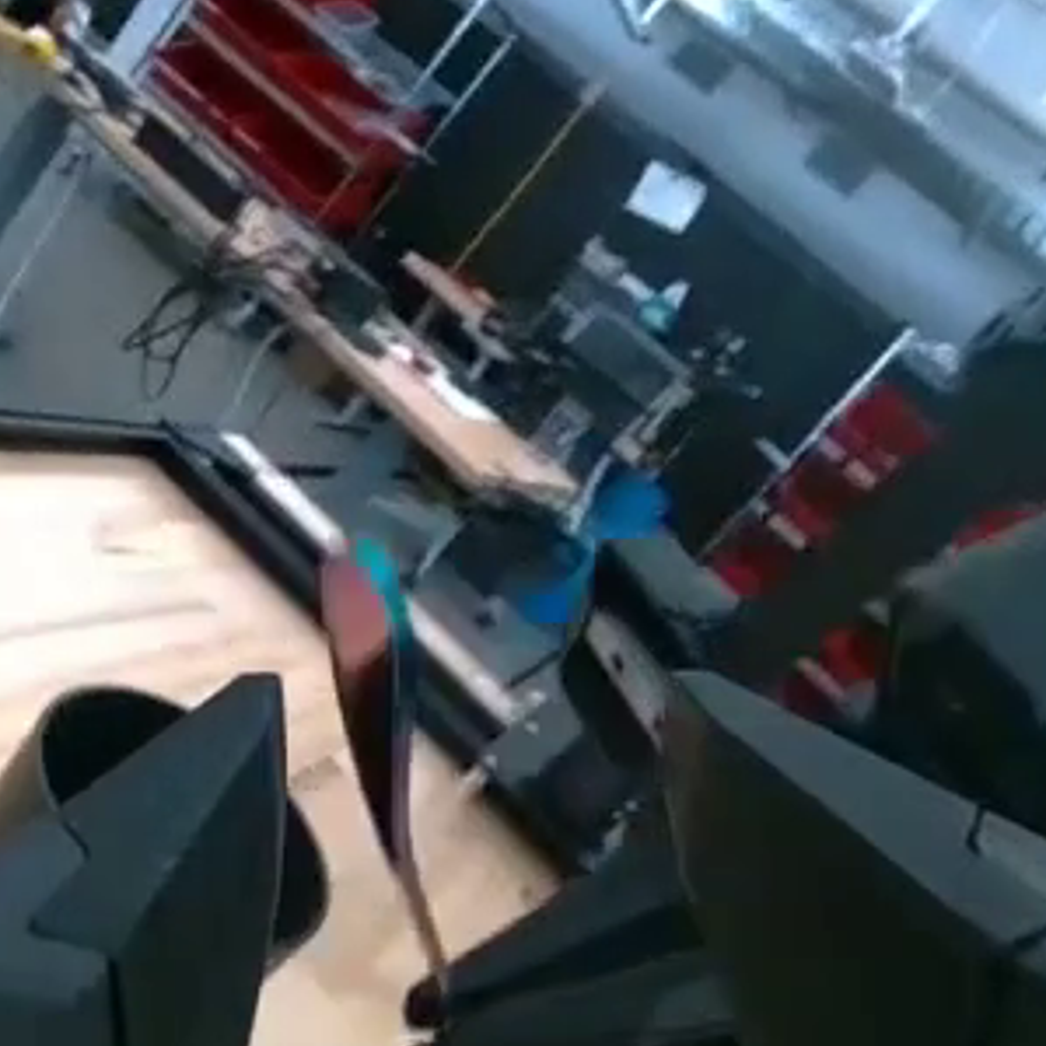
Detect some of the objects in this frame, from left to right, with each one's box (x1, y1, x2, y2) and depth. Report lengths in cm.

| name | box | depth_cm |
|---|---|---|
| red storage bin | [154, 42, 241, 129] | 509.7 |
| red storage bin | [231, 112, 343, 217] | 500.5 |

